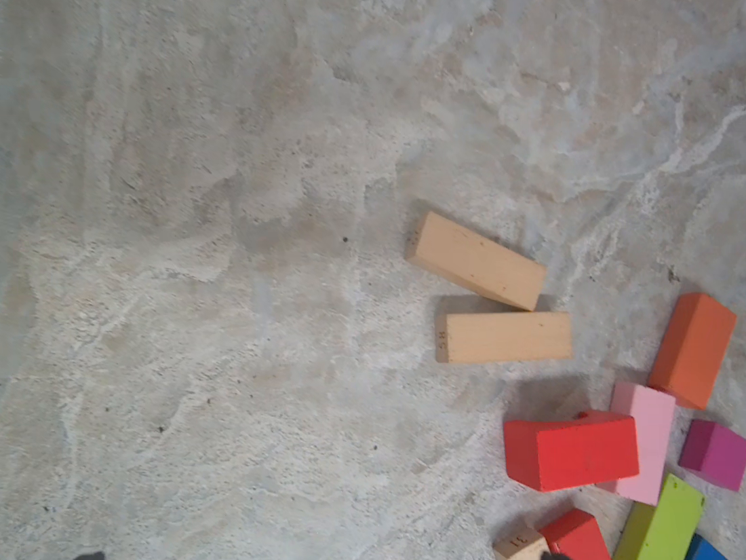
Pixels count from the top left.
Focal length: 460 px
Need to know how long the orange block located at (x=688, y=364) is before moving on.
Probably 6.2 cm.
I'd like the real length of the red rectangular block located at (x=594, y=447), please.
I make the red rectangular block located at (x=594, y=447) about 6.8 cm.
